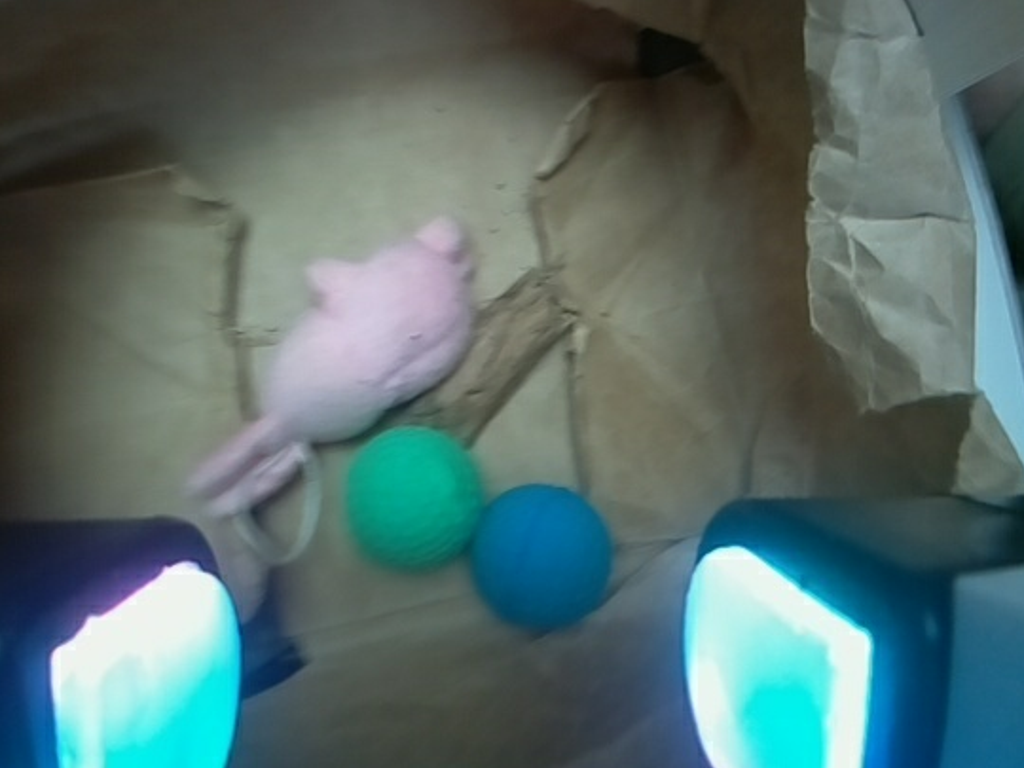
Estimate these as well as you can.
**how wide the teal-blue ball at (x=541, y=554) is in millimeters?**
40 mm

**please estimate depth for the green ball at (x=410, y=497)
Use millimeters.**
165 mm

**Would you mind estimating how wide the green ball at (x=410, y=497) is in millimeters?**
38 mm

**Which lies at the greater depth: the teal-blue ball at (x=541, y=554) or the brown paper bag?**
the teal-blue ball

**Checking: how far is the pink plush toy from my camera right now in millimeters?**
163 mm

